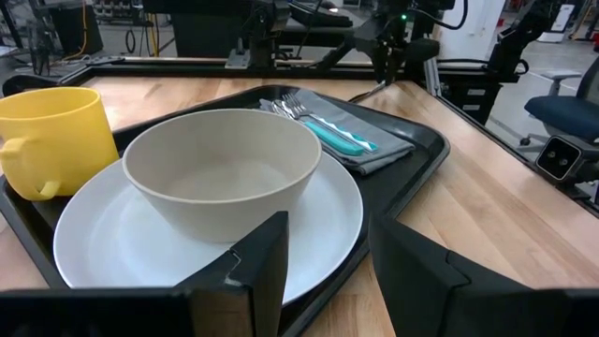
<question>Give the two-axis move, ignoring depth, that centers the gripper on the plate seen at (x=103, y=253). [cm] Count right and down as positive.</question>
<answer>[-16.8, 8.7]</answer>
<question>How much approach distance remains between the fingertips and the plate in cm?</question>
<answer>10.4</answer>
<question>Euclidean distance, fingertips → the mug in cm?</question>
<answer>28.2</answer>
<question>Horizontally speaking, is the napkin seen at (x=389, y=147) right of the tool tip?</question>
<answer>yes</answer>
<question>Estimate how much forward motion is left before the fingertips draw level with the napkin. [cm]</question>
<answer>30.2</answer>
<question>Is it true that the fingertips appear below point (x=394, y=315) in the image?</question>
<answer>no</answer>
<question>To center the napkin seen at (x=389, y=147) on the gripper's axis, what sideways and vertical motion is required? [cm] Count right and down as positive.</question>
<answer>[10.8, 5.5]</answer>
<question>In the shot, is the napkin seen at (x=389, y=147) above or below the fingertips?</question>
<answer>above</answer>
